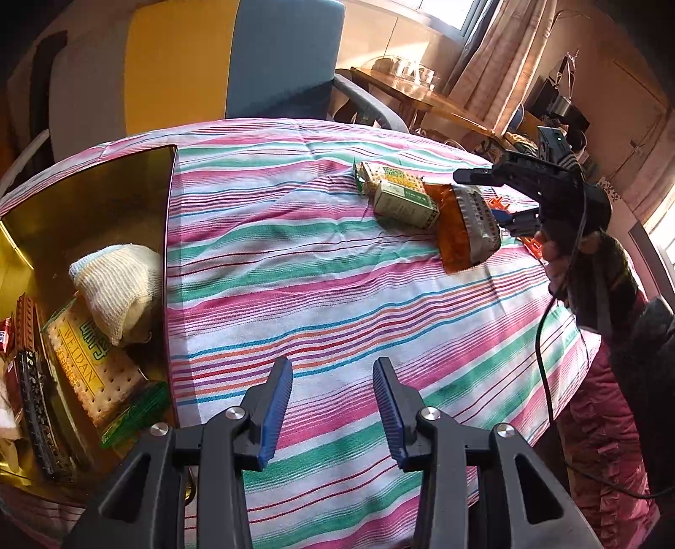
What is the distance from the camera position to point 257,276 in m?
0.194

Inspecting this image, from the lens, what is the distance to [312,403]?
15.2cm

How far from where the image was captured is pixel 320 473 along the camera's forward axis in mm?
128

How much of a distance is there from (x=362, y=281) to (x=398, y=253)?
0.057 m

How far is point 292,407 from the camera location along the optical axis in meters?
0.148

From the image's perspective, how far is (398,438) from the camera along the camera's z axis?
0.240ft

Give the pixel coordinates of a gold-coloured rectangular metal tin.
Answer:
(85, 202)

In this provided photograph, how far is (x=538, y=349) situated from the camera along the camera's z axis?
22.2 centimetres

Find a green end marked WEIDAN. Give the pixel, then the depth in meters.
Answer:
[136, 416], 0.104 meters

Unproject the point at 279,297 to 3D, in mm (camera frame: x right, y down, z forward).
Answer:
(-38, 1, 190)

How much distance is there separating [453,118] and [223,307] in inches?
39.59

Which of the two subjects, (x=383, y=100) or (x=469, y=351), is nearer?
(x=469, y=351)

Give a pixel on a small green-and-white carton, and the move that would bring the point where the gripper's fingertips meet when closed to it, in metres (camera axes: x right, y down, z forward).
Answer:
[404, 202], offset (0.080, -0.137, 0.135)

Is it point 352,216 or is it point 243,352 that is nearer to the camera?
point 243,352

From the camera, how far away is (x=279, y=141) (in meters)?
0.313

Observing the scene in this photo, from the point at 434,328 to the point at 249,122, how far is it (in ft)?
1.299

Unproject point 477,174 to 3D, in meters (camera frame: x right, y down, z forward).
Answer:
(0.145, -0.121, 0.209)

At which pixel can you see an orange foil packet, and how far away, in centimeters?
(453,229), 24.7 centimeters

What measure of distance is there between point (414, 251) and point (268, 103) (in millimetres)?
815

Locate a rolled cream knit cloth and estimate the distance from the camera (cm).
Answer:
(118,292), 10.6 cm

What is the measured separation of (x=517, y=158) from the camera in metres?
0.166
